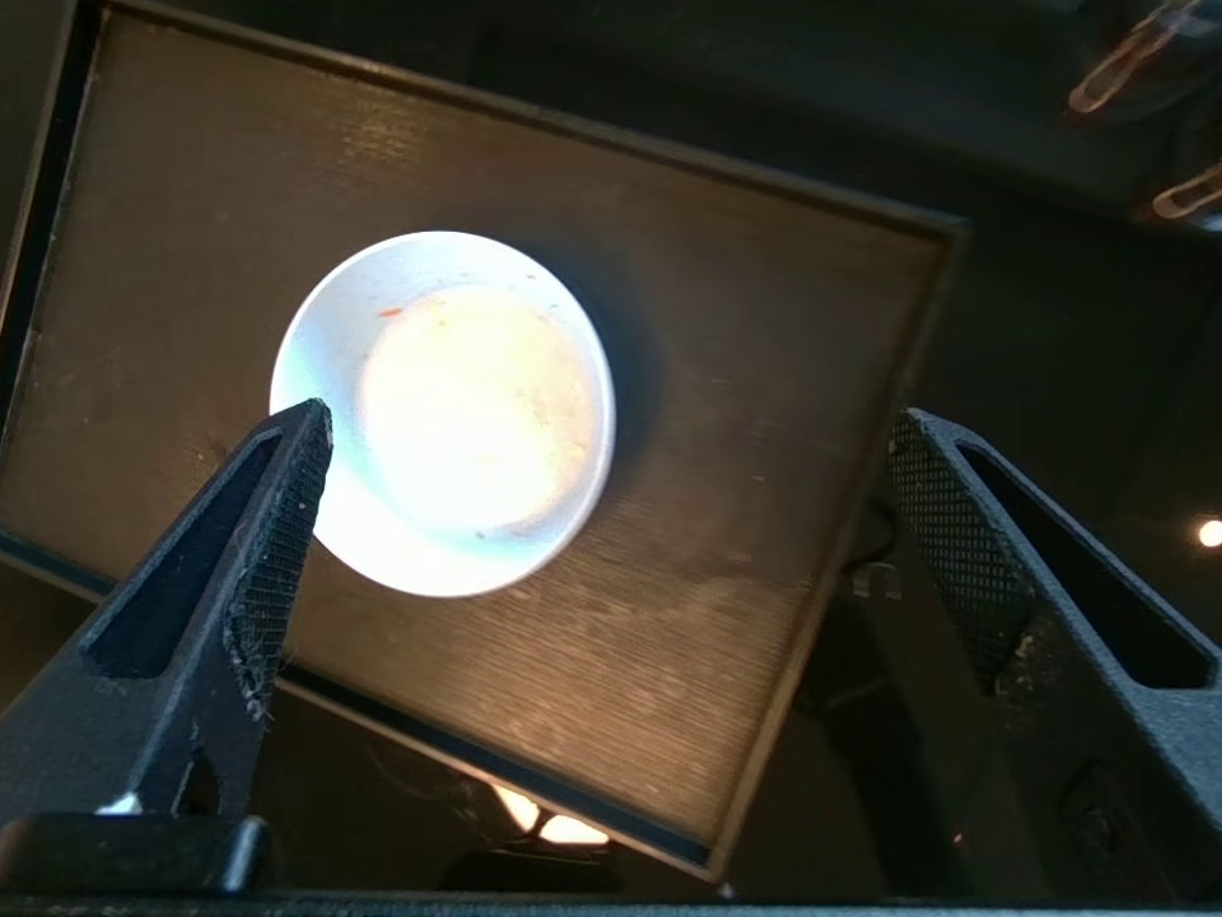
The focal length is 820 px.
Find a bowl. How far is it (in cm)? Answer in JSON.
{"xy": [443, 348], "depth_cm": 31.5}
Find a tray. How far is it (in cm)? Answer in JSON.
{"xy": [246, 150], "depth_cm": 33.7}
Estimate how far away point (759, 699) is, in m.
0.30
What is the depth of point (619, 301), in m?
0.30
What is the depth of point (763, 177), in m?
0.28
